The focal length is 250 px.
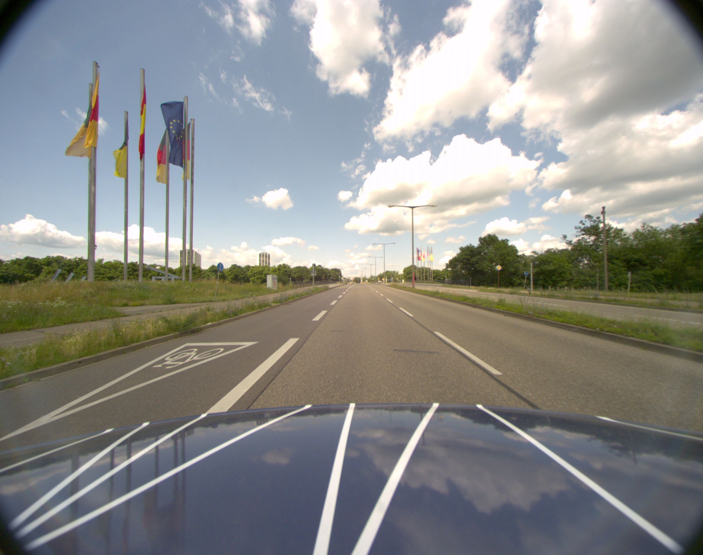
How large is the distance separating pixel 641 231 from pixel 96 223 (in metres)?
63.7

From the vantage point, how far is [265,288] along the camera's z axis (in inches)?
1128

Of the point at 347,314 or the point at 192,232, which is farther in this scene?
the point at 192,232

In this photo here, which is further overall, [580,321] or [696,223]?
[696,223]

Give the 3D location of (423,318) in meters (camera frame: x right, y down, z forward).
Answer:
(2.79, 1.51, 9.70)

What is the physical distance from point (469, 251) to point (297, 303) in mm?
40687

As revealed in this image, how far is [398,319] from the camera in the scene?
974 cm

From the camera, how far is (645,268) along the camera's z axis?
30.1 m

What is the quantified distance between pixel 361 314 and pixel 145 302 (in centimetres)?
1463

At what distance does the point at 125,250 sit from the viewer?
87.0 ft

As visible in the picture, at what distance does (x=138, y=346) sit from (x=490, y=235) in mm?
51969

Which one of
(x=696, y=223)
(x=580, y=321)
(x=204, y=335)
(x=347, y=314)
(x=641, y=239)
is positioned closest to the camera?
(x=580, y=321)

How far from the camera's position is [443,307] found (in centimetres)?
1284

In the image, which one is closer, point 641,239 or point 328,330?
point 328,330

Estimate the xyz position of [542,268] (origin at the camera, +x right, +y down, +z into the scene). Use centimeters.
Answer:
(2795, -173, 3635)

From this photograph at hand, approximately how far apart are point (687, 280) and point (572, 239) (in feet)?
55.6

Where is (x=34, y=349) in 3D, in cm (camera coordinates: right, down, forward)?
(-798, 175, 619)

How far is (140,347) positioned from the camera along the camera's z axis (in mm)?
6372

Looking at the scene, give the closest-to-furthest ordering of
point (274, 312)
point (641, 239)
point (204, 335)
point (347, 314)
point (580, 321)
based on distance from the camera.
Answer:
point (580, 321) < point (204, 335) < point (347, 314) < point (274, 312) < point (641, 239)

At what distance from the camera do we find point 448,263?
5720 cm

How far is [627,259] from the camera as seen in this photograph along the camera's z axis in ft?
102

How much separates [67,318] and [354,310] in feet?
38.2

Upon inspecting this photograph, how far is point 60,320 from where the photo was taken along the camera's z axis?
9361 millimetres
